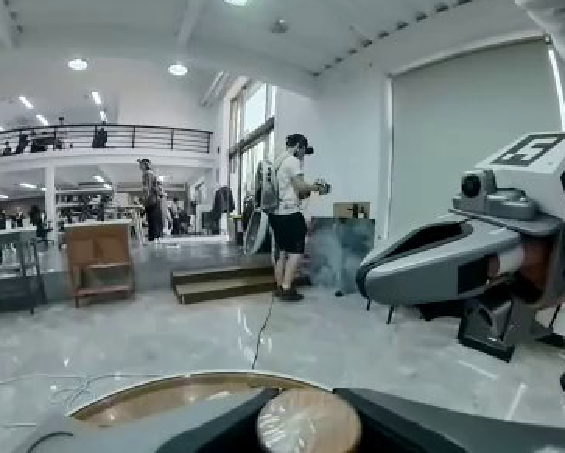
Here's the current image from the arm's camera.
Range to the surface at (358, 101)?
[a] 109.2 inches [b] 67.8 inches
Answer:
a
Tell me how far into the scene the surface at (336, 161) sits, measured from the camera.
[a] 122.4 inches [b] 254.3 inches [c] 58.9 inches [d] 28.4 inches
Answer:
a
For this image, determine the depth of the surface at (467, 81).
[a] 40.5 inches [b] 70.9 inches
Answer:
b
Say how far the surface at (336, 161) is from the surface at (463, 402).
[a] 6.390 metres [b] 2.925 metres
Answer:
b
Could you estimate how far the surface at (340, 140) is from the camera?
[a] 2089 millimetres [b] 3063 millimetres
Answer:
b
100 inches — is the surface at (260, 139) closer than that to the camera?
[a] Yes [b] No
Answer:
b
